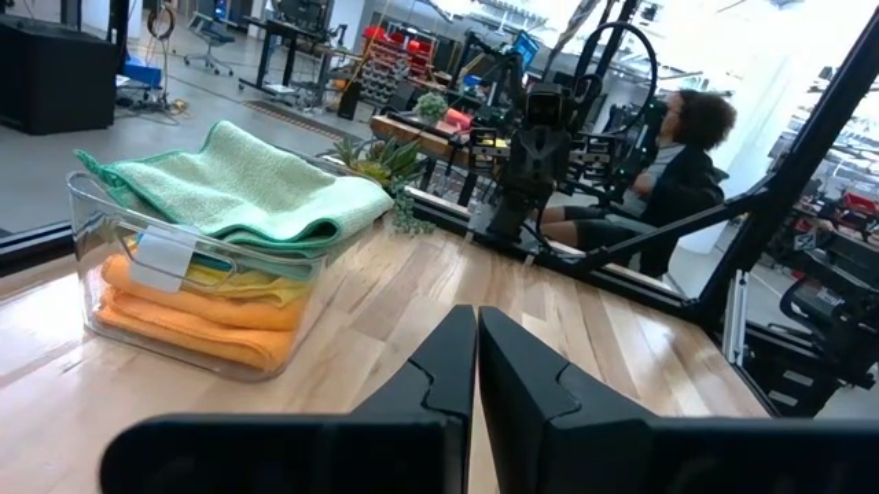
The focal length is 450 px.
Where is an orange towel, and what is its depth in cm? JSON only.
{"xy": [254, 347], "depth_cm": 31.6}
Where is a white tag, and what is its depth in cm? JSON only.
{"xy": [166, 246], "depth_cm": 28.1}
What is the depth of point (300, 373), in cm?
34.4
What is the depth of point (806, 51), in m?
4.13
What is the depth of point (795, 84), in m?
4.23
